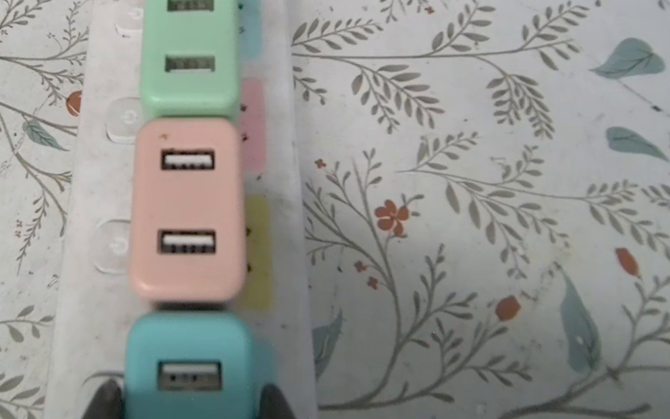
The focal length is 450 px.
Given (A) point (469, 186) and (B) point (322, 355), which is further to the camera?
(A) point (469, 186)

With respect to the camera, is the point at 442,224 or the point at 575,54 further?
the point at 575,54

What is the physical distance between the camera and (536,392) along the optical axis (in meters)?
0.190

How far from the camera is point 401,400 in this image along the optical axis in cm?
17.6

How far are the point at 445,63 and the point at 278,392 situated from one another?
0.169 meters

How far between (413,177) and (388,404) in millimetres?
80

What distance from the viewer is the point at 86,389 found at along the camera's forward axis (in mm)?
120

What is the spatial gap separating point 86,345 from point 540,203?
0.176m

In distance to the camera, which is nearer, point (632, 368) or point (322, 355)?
point (322, 355)

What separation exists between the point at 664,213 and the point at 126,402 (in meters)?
0.214

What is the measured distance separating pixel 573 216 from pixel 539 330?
0.150 ft

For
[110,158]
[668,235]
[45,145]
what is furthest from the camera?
[668,235]

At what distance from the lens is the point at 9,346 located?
0.141m

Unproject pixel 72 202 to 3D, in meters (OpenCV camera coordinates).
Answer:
(-0.084, -0.001, 0.132)

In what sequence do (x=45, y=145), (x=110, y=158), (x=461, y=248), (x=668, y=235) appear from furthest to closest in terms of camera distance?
(x=668, y=235) > (x=461, y=248) > (x=45, y=145) > (x=110, y=158)

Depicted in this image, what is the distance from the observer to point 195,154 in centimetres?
10.3

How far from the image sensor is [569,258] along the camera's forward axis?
0.208 metres

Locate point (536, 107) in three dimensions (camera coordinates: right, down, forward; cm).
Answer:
(8.0, -4.2, 22.5)

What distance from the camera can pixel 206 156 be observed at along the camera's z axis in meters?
0.103

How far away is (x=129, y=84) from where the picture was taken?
147 mm

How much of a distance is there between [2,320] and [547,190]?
0.703 ft

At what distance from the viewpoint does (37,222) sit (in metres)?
0.154

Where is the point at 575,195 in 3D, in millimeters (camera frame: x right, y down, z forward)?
(88, -7, 217)
